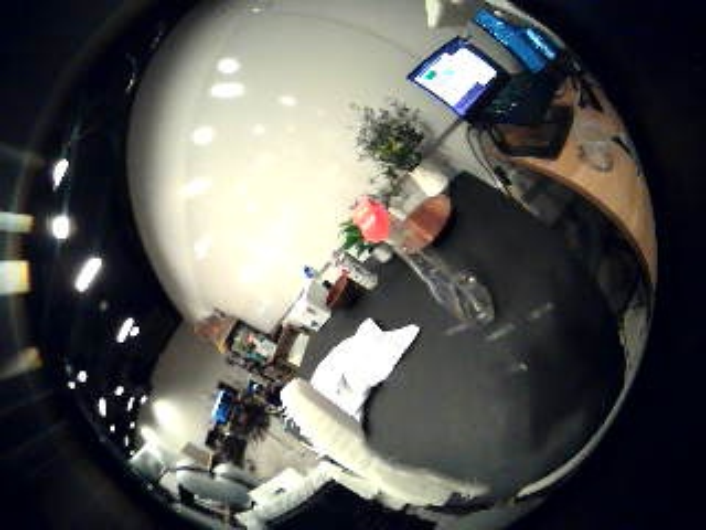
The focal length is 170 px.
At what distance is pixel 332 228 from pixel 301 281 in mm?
550

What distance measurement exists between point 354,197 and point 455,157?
490 mm

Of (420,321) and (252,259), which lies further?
(252,259)

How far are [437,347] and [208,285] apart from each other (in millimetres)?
2428

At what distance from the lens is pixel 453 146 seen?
521 millimetres

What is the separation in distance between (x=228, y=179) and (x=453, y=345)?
4.148 feet

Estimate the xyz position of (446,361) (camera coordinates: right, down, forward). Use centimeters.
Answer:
(17.5, 18.0, 24.9)

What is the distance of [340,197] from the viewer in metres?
0.786

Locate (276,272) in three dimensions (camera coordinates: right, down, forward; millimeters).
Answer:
(-575, 85, 1246)

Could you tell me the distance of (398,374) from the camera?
32.0 cm

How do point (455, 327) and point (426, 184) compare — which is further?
point (426, 184)

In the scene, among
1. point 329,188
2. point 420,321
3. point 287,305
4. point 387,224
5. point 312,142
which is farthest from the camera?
point 287,305

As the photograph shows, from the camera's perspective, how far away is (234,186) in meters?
0.833

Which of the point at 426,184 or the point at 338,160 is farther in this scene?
the point at 338,160

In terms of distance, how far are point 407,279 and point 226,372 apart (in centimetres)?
600.0

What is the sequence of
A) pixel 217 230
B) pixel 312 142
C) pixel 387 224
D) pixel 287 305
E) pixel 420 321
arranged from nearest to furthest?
pixel 387 224
pixel 420 321
pixel 312 142
pixel 217 230
pixel 287 305

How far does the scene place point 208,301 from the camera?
2021 millimetres

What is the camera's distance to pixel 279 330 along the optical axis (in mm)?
1660

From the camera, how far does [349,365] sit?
15.56 inches

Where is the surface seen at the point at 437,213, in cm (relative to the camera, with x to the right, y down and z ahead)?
(28.6, -15.9, 49.6)

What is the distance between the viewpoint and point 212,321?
6.203ft

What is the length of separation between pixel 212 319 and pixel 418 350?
8.988 feet

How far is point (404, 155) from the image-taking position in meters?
0.477
